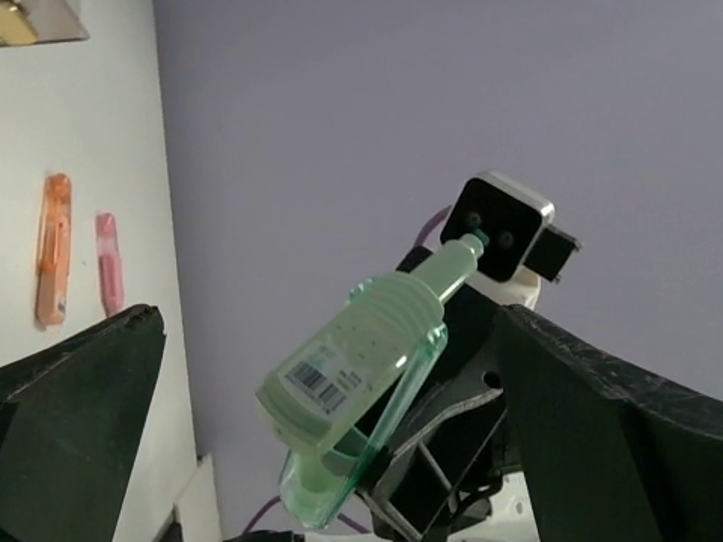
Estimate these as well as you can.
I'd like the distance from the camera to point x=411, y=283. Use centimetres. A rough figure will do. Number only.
15
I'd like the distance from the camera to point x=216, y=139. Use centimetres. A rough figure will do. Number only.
86
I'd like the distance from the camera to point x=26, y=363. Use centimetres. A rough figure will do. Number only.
10
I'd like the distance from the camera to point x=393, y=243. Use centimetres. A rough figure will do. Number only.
87
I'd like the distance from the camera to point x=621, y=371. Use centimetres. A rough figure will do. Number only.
10
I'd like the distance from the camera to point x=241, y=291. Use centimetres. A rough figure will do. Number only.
87
